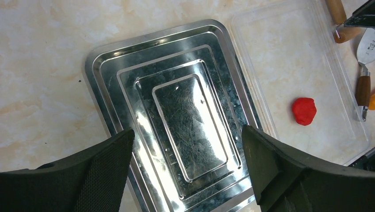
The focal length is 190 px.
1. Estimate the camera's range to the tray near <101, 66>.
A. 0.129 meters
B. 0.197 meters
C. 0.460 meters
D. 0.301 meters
D. 0.301 meters
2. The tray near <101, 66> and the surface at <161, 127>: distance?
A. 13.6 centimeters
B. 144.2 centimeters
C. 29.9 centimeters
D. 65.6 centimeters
A. 13.6 centimeters
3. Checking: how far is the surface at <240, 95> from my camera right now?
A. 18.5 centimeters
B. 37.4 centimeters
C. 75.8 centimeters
B. 37.4 centimeters
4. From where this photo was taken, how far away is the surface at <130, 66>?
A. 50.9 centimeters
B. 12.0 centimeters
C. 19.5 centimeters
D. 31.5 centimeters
D. 31.5 centimeters
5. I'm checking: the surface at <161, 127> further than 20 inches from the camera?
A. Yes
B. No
B. No
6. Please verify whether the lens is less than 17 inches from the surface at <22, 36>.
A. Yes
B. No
A. Yes
